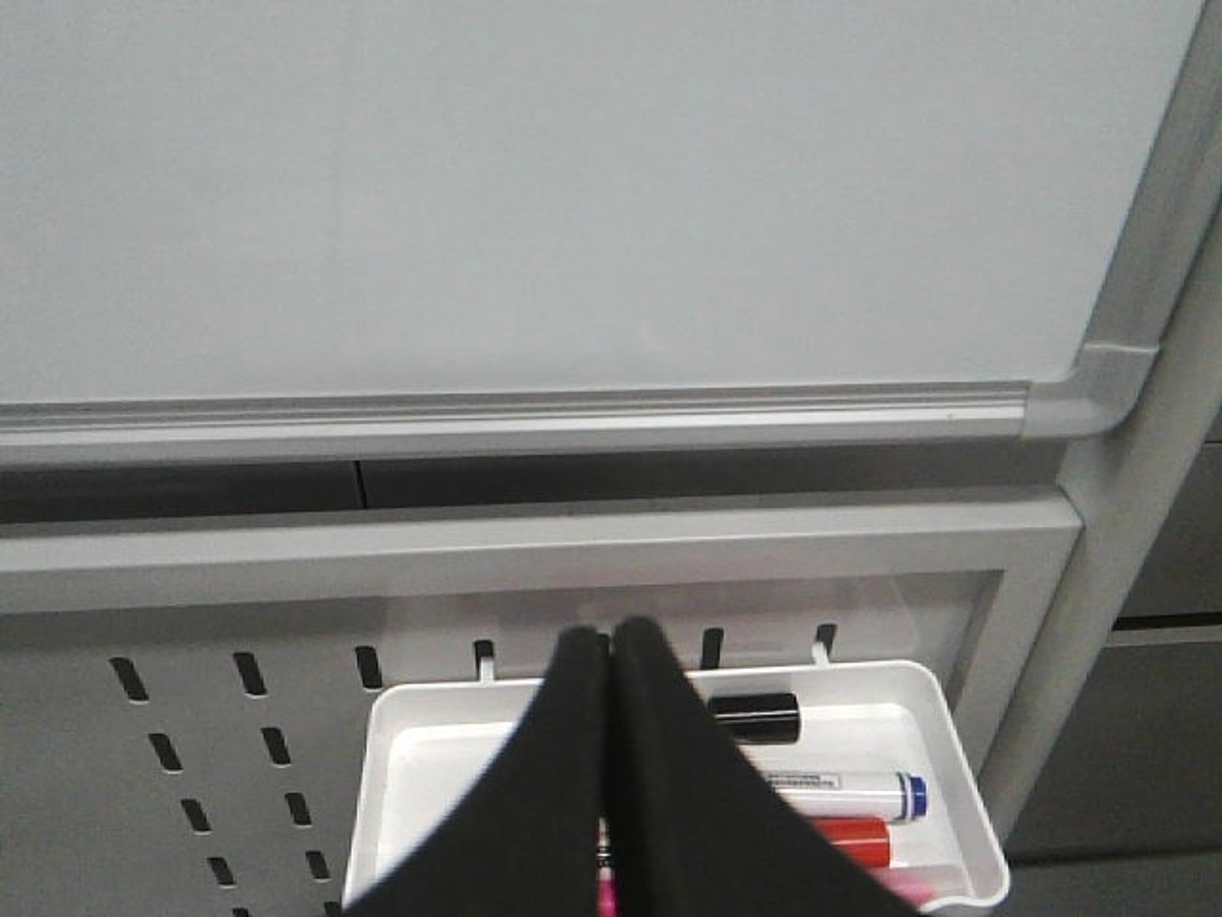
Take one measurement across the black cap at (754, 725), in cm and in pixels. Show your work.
Real size: about 1.7 cm
Edge pixels: (754, 694), (754, 744)
Size in pixels = 744 - 694 = 50 px
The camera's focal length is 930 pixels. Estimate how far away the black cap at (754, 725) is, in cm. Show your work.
Distance = focal length * real size / size in pixels = 930 * 1.7 / 50 = 31.6 cm
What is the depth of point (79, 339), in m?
0.232
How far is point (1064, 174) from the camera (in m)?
0.225
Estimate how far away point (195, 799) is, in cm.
36.5
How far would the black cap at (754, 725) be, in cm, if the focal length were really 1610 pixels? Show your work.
Distance = focal length * real size / size in pixels = 1610 * 1.7 / 50 = 54.7 cm
